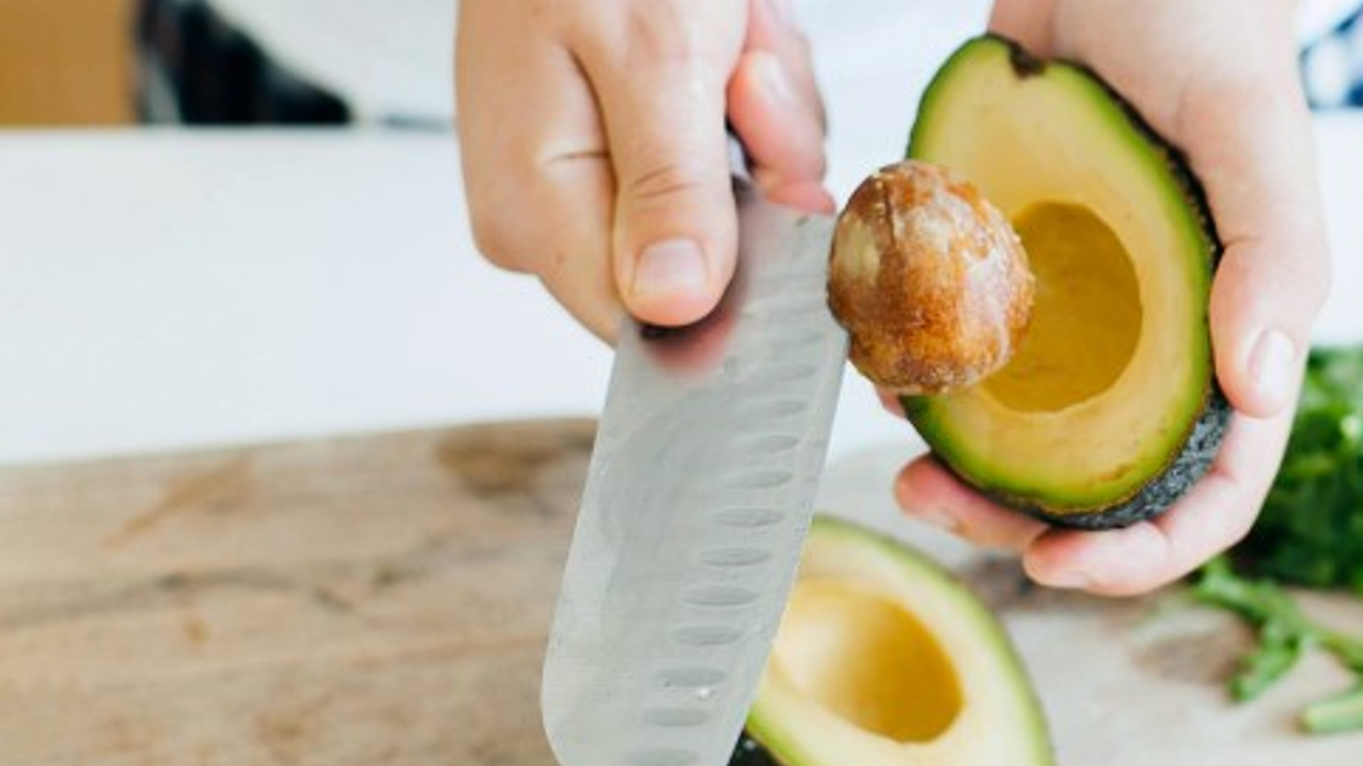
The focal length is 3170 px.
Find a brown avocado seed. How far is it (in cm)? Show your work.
Pixel: (926, 281)
Endpoints: (892, 165), (960, 388)
Apparent size = √((960 − 892)² + (388 − 165)²) = 233 px
True size ≈ 5.2 cm
Depth = focal length × true size / apparent size = 3170 × 5.2 / 233 = 70.7 cm
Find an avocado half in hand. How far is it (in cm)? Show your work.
Pixel: (1090, 303)
Endpoints: (1039, 60), (1118, 524)
Apparent size = √((1118 − 1039)² + (524 − 60)²) = 471 px
True size ≈ 11.1 cm
Depth = focal length × true size / apparent size = 3170 × 11.1 / 471 = 74.7 cm
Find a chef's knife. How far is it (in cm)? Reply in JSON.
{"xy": [702, 470], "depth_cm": 72.4}
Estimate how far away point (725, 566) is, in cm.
70.6
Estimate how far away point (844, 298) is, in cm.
72.0
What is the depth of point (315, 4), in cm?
103.5
